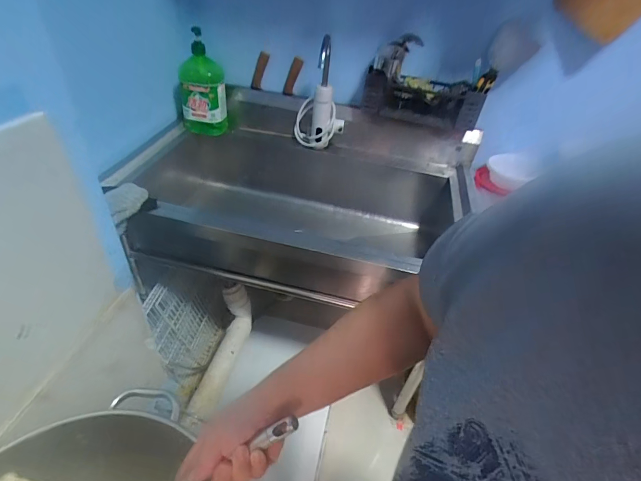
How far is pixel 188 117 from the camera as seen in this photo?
113.5 centimetres

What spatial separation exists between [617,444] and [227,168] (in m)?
1.261

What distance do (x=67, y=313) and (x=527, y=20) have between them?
1152mm

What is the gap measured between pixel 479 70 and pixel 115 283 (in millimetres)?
993

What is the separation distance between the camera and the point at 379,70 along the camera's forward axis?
99.7 centimetres

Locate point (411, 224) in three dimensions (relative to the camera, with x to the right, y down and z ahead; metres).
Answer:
(0.321, -0.055, 1.269)

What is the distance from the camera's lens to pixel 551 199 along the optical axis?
108.8 centimetres

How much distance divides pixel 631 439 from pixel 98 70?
128.3cm

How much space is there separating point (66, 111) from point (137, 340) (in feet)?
2.497

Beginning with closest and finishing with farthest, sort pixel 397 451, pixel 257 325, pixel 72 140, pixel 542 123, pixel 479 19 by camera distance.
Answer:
pixel 72 140 < pixel 479 19 < pixel 542 123 < pixel 397 451 < pixel 257 325

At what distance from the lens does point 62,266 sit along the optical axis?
61.6cm

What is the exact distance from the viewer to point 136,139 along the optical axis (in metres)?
1.163

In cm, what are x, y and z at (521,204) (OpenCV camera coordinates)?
(61.1, -10.8, 109.5)

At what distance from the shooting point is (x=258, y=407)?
385 millimetres

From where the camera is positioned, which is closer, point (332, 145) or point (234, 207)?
point (332, 145)

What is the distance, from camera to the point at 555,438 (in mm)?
167

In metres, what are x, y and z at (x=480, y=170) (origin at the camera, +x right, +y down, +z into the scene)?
(0.500, -0.216, 1.127)

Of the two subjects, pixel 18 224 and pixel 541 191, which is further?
pixel 541 191

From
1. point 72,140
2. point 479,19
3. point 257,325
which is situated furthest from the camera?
point 257,325

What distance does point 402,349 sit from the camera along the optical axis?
1.255ft

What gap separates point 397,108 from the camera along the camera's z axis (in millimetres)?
1059

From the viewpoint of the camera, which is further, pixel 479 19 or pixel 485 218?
pixel 485 218

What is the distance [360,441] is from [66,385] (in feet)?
3.189
